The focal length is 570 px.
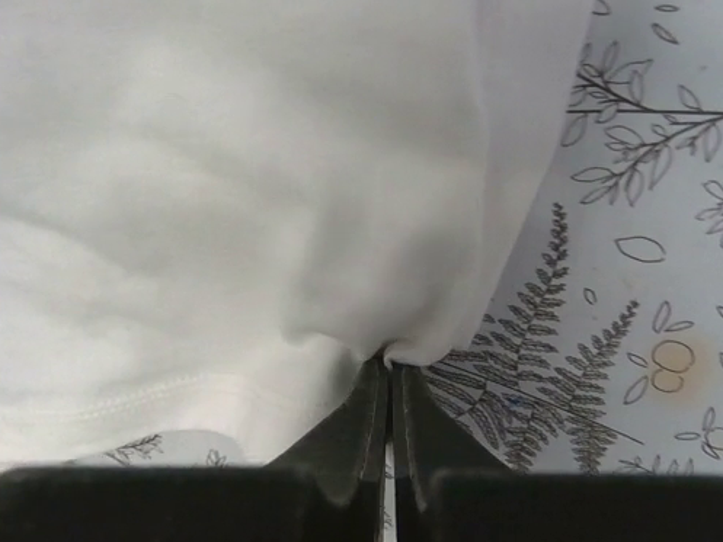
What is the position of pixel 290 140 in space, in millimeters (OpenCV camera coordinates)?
(-15, -28, 127)

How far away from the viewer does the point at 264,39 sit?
0.120 metres

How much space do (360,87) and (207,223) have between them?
4.8cm

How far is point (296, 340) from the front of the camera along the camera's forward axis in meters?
0.146

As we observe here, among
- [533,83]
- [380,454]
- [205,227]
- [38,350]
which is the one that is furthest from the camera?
[38,350]

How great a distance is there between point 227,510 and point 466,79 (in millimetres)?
101

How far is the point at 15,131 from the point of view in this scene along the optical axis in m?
0.137

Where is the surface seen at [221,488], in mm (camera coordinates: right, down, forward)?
(-8, 13, 34)

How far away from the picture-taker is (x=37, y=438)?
6.81 inches

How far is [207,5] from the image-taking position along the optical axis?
12.0 centimetres

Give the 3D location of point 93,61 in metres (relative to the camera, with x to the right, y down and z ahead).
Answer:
(-0.058, -0.045, 0.128)

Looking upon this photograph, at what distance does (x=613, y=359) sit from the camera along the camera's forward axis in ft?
0.423

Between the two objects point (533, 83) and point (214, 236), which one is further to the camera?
point (214, 236)

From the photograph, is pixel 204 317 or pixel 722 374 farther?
pixel 204 317

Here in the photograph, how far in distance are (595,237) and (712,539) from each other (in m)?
0.100

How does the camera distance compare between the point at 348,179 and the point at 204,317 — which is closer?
the point at 348,179

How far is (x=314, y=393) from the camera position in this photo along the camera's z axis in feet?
0.493

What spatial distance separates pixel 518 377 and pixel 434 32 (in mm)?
81

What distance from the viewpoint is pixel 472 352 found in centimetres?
14.1

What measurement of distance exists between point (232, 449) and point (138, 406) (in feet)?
0.103

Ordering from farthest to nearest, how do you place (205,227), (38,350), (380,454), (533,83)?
1. (38,350)
2. (205,227)
3. (533,83)
4. (380,454)

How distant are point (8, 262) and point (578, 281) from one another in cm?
14.2

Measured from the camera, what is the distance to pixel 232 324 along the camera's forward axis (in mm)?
149
